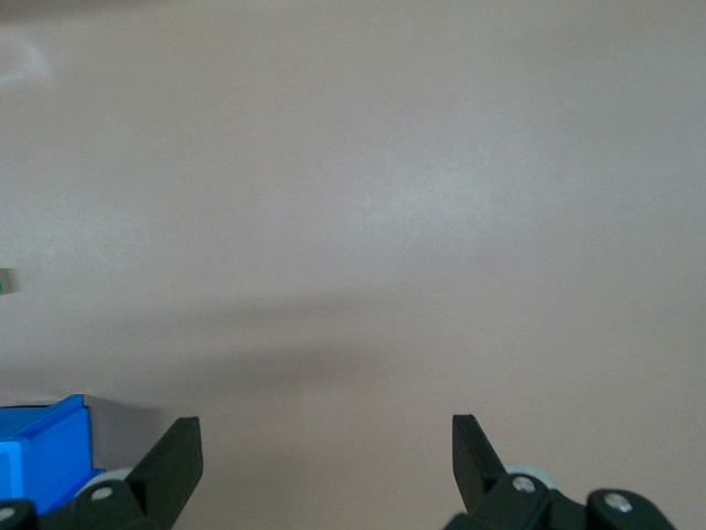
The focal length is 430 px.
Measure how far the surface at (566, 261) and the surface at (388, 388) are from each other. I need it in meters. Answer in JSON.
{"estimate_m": 0.316}
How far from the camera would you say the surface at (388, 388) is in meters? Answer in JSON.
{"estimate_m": 0.631}
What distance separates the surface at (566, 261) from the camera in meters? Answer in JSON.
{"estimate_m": 0.611}
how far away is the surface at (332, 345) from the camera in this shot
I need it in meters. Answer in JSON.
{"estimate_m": 0.629}
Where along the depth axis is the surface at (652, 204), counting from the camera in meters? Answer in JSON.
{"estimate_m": 0.601}
